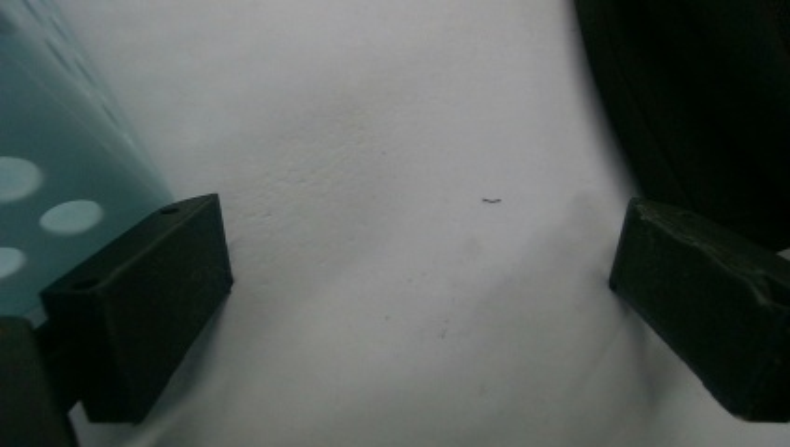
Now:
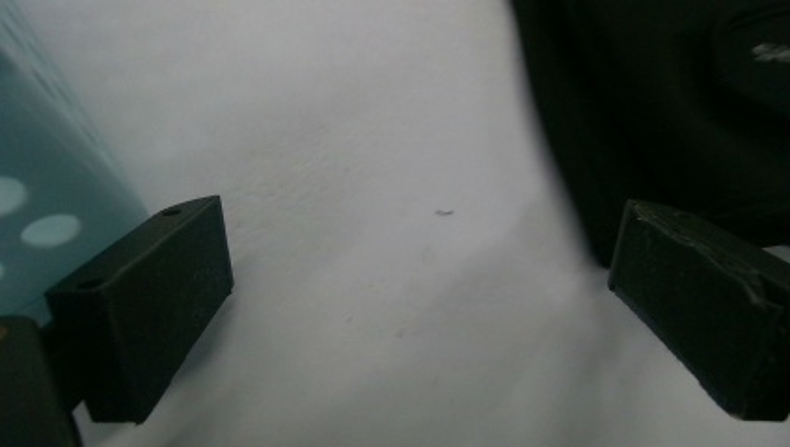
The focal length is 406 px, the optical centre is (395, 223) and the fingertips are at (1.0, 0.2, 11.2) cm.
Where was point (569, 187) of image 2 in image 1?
[633, 171]
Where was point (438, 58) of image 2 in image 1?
[483, 31]
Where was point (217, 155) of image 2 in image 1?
[246, 139]
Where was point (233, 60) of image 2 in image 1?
[263, 39]
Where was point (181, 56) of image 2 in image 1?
[209, 36]
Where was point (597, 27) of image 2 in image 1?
out of view
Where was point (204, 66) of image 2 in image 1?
[232, 45]
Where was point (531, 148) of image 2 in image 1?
[589, 127]
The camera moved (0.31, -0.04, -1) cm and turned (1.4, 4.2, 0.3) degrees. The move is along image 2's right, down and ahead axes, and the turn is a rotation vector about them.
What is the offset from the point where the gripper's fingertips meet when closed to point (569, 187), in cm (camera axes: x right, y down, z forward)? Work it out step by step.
Same point in image 1: (633, 171)
Lens distortion: small
Without the rotation = (633, 171) rotated by (-1.4, -4.2, -0.3) degrees = (594, 182)
Disparity in x = 594 − 569 = 25 px
Pixels from centre = 594 − 395 = 199 px
Depth = (focal length × move right − pixels from centre × move ahead) ÷ disparity = (406 × 0.31 − 199 × (-1)) ÷ 25 = (125.86 − (-199)) ÷ 25 = 324.86 ÷ 25 = 13.0 cm
Right of the camera = (x − centre x) × depth ÷ focal length = (569 − 395) × 13.0 ÷ 406 = 5.6 cm
Down from the camera = (y − centre y) × depth ÷ focal length = (187 − 223) × 13.0 ÷ 406 = -1.2 cm
Offset = (right, down, depth) − fingertips = (5.6, -1.2, 13.0) − (1.0, 0.2, 11.2) = (4.6, -1.4, 1.8) cm
Between the fingers? no
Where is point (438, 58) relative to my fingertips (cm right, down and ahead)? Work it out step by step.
Same point in image 1: (483, 31)
Lens distortion: small
Without the rotation = (483, 31) rotated by (-1.4, -4.2, -0.3) degrees = (451, 45)
Disparity in x = 451 − 438 = 13 px
Pixels from centre = 451 − 395 = 56 px
Depth = (focal length × move right − pixels from centre × move ahead) ÷ disparity = (406 × 0.31 − 56 × (-1)) ÷ 13 = (125.86 − (-56)) ÷ 13 = 181.86 ÷ 13 = 14.0 cm
Right of the camera = (x − centre x) × depth ÷ focal length = (438 − 395) × 14.0 ÷ 406 = 1.5 cm
Down from the camera = (y − centre y) × depth ÷ focal length = (58 − 223) × 14.0 ÷ 406 = -5.7 cm
Offset = (right, down, depth) − fingertips = (1.5, -5.7, 14.0) − (1.0, 0.2, 11.2) = (0.5, -5.9, 2.8) cm
Between the fingers? no
